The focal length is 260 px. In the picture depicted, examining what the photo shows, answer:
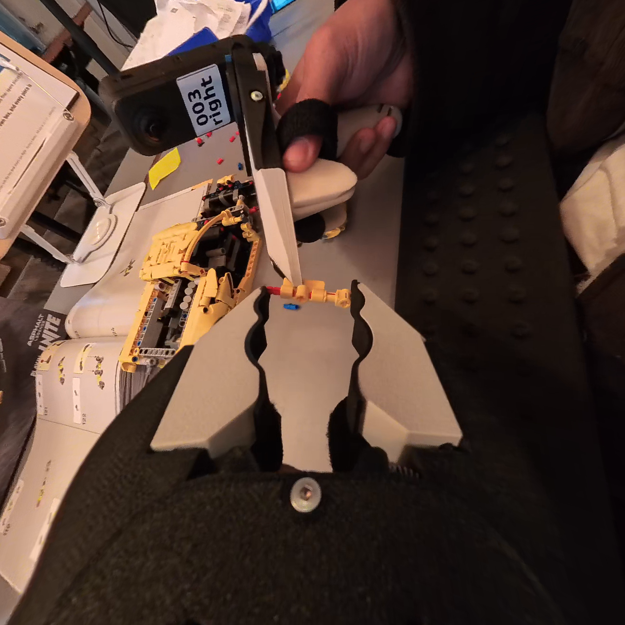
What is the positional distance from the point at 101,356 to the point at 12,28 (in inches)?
193.49

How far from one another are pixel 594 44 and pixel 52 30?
17.161 feet

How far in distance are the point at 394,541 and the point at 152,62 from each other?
0.262 meters

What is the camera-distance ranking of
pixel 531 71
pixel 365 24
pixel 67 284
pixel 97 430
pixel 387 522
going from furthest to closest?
pixel 67 284 > pixel 97 430 > pixel 531 71 > pixel 365 24 > pixel 387 522

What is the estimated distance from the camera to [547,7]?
0.163m

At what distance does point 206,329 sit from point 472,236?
0.222 m

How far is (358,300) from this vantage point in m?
0.127

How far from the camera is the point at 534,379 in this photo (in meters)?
0.139

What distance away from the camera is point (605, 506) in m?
0.113

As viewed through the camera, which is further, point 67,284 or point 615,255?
point 67,284

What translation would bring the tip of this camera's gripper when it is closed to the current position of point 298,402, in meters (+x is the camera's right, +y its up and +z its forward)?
(-0.011, -0.088, 0.062)

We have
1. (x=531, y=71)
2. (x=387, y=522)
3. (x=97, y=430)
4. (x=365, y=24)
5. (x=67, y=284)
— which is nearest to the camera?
(x=387, y=522)

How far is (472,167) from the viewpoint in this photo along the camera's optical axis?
7.93 inches

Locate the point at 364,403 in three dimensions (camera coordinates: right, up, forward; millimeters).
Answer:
(14, -25, 72)

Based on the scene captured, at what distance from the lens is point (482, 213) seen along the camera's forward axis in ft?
0.606

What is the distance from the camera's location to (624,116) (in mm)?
157

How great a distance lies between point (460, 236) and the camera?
186 millimetres

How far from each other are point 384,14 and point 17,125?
50.8cm

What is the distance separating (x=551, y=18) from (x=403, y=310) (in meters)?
0.206

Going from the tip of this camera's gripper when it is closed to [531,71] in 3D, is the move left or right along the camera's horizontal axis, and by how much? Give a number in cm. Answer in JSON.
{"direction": "right", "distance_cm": 15.6}

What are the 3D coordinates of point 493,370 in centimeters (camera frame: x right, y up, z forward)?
(10.2, -3.3, 14.8)

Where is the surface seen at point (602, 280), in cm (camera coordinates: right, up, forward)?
(15.4, 1.7, 13.9)

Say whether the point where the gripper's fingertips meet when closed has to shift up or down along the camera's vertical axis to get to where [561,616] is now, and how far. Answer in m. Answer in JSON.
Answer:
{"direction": "down", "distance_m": 0.058}

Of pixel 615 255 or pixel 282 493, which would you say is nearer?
pixel 282 493

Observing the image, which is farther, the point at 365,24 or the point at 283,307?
the point at 283,307

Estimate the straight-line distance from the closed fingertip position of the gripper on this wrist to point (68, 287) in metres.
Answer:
0.581

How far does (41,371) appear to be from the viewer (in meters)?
0.350
